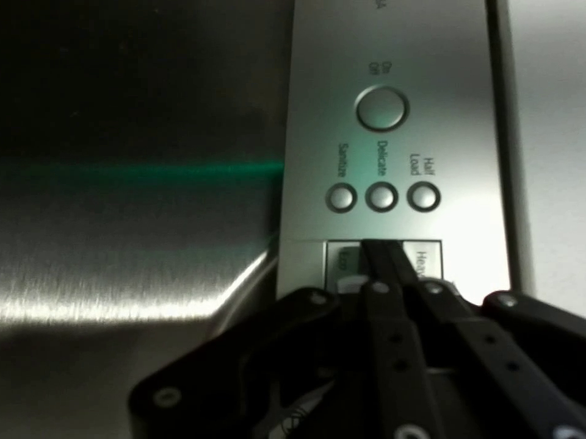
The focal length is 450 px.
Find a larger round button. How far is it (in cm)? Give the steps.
Position in the image: (382, 105)
Edge pixels: (357, 109), (406, 109)
Size in pixels = 406 - 357 = 49 px
Actual size ~ 2.1 cm
Depth = focal length * actual size / size in pixels = 450 * 2.1 / 49 = 19.3 cm
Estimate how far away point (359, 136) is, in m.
0.195
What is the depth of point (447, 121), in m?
0.192
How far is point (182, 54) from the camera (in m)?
0.238
